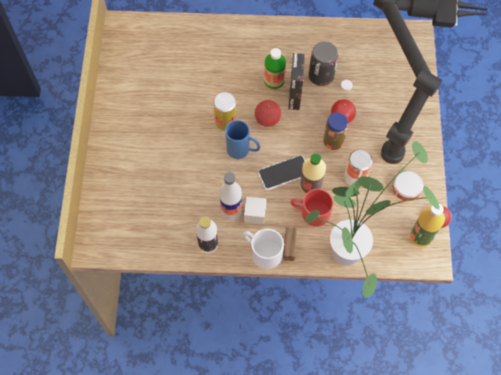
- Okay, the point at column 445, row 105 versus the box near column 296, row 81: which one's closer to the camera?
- The box near column 296, row 81 is nearer the lens.
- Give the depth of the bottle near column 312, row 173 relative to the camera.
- 2.14 m from the camera.
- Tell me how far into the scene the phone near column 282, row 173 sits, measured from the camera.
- I'd estimate 2.28 m.
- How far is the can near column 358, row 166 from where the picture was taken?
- The camera is 2.17 m from the can near column 358, row 166.
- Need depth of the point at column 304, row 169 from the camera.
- Close to 2.15 m.
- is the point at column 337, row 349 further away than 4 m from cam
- no
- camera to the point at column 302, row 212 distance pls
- Approximately 2.21 m.
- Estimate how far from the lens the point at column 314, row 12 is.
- 3.48 m from the camera.
